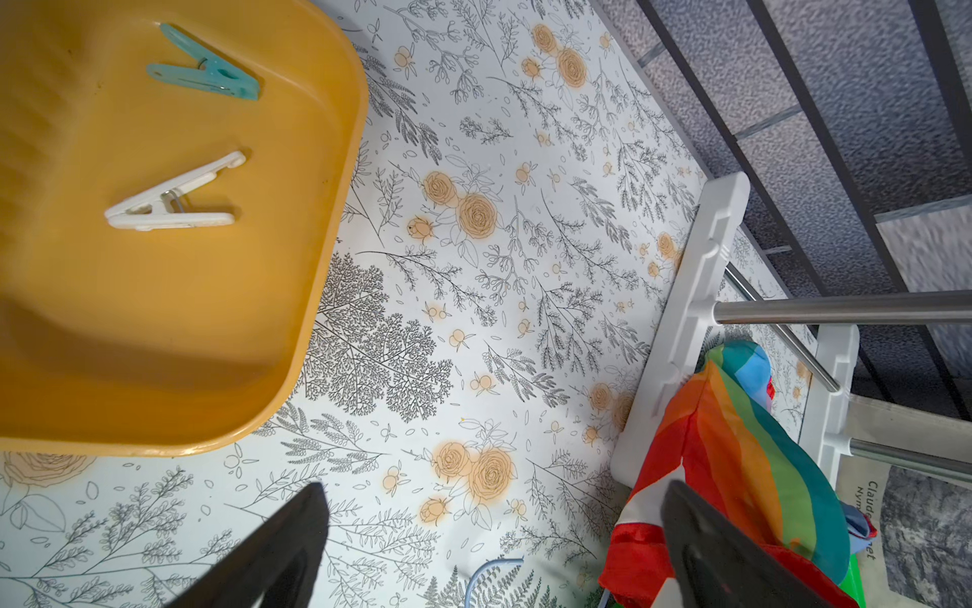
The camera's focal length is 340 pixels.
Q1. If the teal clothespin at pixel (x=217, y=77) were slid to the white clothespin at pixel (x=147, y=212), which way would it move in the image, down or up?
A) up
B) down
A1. B)

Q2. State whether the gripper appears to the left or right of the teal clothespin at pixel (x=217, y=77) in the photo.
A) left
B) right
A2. B)

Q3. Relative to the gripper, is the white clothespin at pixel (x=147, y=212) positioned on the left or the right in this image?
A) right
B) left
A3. B)

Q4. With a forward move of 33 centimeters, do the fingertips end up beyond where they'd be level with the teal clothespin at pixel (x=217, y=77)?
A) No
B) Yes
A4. B)

